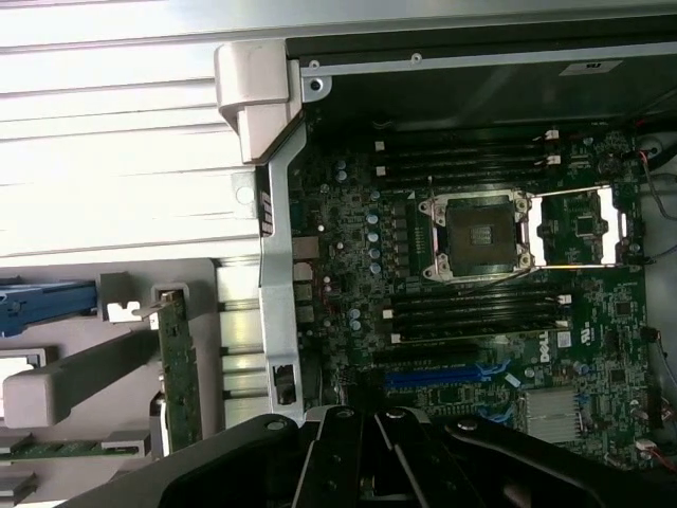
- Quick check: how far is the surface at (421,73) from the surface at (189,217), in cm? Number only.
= 24.3
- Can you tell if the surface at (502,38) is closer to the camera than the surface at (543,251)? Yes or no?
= Yes.
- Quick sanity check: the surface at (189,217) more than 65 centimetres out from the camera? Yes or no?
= No.
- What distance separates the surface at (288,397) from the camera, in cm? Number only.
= 20.3
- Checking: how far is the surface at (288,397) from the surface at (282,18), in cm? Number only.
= 32.1
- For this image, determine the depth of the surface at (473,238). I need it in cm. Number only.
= 35.1
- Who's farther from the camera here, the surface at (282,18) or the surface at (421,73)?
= surface at (282,18)
